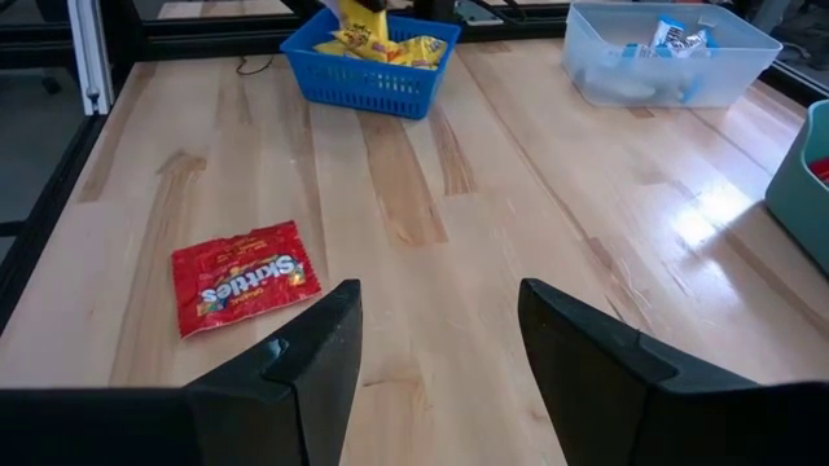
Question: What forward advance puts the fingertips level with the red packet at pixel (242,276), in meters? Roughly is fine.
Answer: It's 0.14m.

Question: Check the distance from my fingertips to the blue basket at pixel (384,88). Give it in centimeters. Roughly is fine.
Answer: That's about 33cm.

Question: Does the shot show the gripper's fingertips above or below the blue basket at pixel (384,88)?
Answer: The gripper's fingertips appear below the blue basket at pixel (384,88) in the shot.

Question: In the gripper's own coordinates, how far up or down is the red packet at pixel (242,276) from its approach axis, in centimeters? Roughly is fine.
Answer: It's 6cm down in the gripper's frame.

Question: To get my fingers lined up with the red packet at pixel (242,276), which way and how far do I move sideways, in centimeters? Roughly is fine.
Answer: Approximately 12cm left.

